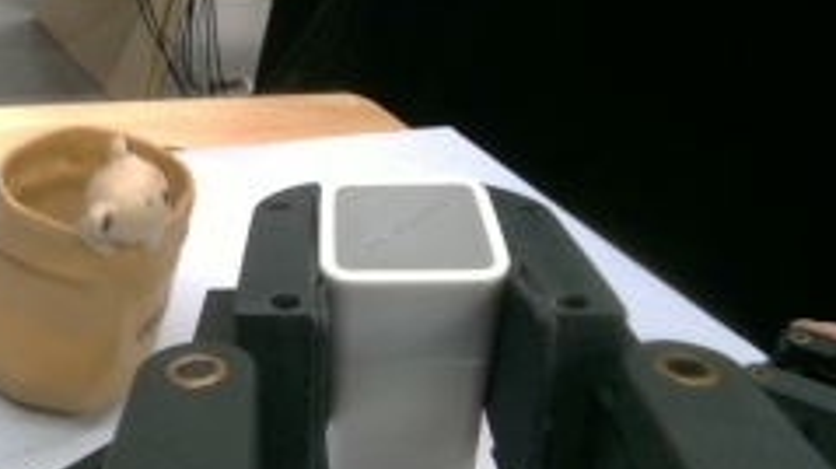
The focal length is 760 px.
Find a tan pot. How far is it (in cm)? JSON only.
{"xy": [75, 295], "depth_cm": 24.8}
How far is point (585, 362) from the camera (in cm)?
7.6
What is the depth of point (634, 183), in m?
1.27
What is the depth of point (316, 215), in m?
0.10
